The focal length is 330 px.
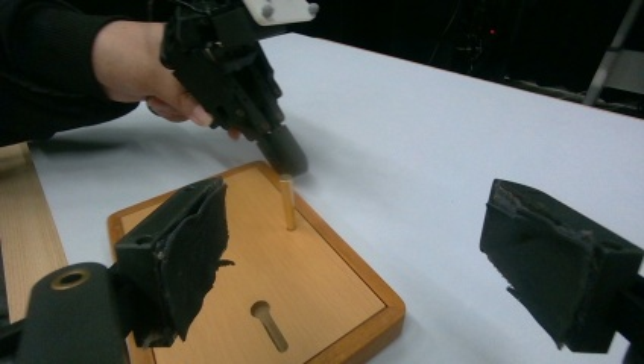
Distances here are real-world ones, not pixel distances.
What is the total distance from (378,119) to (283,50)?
32.2 centimetres

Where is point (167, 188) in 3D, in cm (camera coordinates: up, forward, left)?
(-0.6, 28.4, 13.2)

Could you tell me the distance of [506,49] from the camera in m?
1.79

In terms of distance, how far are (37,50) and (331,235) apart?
0.26 metres

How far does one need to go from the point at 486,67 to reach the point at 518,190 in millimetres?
2152

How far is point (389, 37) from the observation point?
1872mm

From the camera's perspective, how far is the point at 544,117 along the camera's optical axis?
0.36 metres

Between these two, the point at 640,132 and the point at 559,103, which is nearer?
the point at 640,132

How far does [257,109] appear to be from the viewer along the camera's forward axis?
0.780 ft

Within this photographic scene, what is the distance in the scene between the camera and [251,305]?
0.602ft

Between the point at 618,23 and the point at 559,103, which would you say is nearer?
the point at 559,103

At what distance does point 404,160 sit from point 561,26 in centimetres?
183.4

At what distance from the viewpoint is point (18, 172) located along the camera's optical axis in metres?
0.31

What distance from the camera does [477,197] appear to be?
259 mm

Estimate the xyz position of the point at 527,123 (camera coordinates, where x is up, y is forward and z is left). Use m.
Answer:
(0.063, 0.355, -0.223)

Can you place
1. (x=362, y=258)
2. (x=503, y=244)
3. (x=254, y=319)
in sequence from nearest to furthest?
(x=503, y=244) → (x=254, y=319) → (x=362, y=258)

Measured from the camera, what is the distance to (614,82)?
153.7 centimetres
